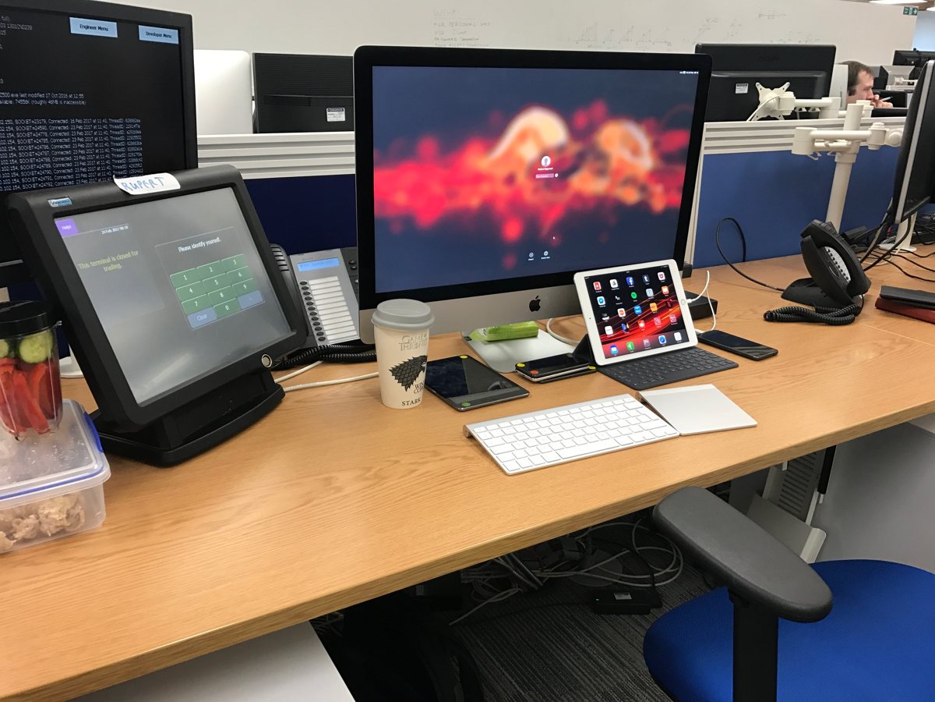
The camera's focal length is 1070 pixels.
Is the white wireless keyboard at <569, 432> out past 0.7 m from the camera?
Yep
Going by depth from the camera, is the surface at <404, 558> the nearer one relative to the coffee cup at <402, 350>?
Yep
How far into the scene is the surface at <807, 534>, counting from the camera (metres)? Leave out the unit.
1.69
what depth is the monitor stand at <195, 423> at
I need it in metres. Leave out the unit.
1.25
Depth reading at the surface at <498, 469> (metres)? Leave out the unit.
1.23
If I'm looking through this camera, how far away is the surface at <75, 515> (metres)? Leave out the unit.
1.09
